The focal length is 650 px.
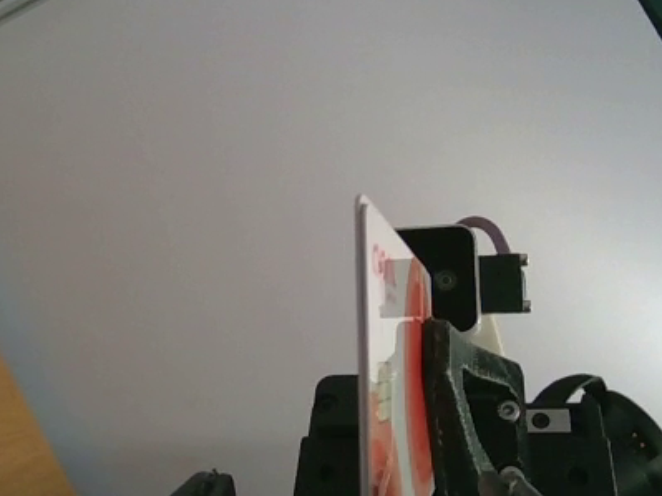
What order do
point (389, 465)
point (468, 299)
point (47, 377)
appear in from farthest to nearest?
point (47, 377) → point (468, 299) → point (389, 465)

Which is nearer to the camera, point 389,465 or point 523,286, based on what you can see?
point 389,465

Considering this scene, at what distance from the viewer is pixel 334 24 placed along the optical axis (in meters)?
0.840

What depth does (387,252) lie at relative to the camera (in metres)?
0.103

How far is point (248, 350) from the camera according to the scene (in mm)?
783

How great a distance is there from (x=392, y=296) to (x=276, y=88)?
2.476ft

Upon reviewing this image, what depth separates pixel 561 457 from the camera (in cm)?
20.5

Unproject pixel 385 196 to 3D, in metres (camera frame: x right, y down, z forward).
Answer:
(0.068, -0.063, 0.807)

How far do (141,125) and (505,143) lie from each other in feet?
1.492

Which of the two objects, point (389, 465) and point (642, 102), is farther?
point (642, 102)

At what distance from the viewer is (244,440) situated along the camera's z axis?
30.28 inches

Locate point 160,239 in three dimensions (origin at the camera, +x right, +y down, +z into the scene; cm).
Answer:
(-20.8, -0.9, 80.3)

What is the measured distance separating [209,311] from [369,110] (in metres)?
0.318

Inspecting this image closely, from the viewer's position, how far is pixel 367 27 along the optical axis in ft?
2.750

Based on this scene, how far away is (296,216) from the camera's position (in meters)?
0.806

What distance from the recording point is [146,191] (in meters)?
0.813

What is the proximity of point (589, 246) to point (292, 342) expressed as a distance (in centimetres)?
38.4

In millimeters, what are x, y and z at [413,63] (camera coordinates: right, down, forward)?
(106, -232, 830)

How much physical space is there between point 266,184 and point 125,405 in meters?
0.315

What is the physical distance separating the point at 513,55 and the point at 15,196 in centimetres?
64.6

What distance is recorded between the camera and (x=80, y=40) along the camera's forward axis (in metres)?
0.844

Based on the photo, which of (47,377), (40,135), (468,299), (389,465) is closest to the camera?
(389,465)

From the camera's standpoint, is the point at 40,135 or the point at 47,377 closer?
the point at 47,377
